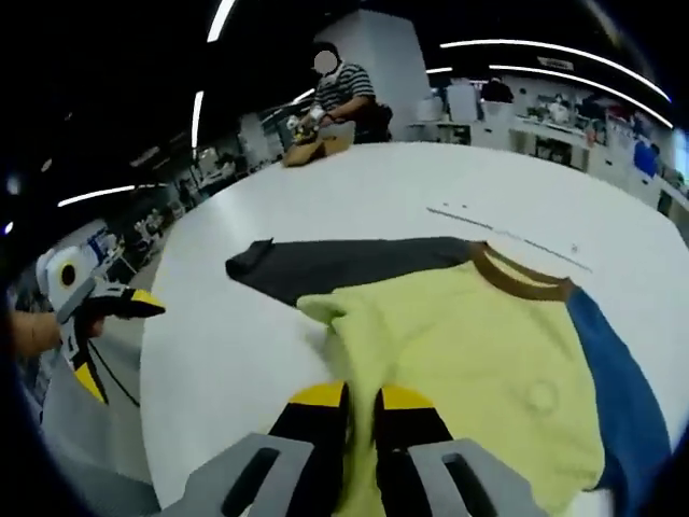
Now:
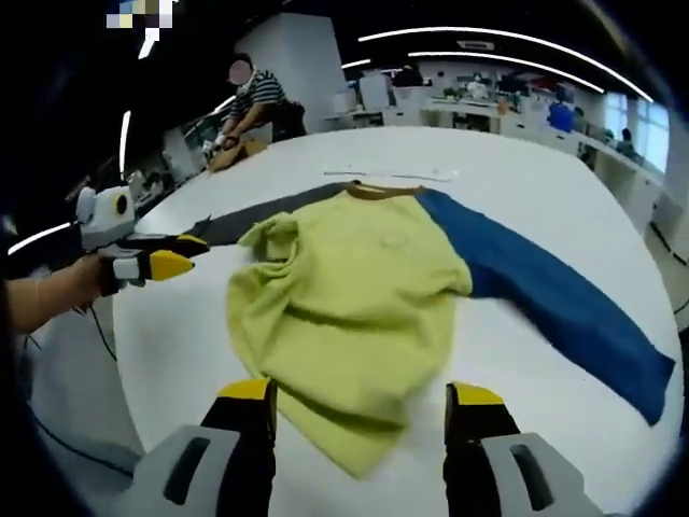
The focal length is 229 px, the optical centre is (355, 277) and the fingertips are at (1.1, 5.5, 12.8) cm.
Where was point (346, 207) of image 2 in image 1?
[472, 295]
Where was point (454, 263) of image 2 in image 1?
[598, 456]
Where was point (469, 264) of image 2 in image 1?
[606, 451]
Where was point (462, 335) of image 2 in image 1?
out of view
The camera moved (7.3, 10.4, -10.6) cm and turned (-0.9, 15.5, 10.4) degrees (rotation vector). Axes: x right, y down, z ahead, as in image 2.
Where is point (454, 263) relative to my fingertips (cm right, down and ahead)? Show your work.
Match in image 1: (598, 456)
Lens distortion: too large to triangulate
Depth ≈ 19.7 cm
Right of the camera ≈ 9.2 cm
Down from the camera ≈ -1.3 cm
From the fingertips = (right, down, depth) − fingertips = (9.2, -1.3, 19.7) − (1.1, 5.5, 12.8) = (8.1, -6.8, 6.9) cm
Would closing now pinch that exact spot? no
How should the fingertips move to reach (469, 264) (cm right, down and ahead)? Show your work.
Match in image 1: (606, 451)
Lens distortion: too large to triangulate
Depth ≈ 19.8 cm
Right of the camera ≈ 10.8 cm
Down from the camera ≈ -1.2 cm
From the fingertips = (right, down, depth) − fingertips = (10.8, -1.2, 19.8) − (1.1, 5.5, 12.8) = (9.7, -6.7, 7.0) cm
Would closing now pinch that exact spot? no
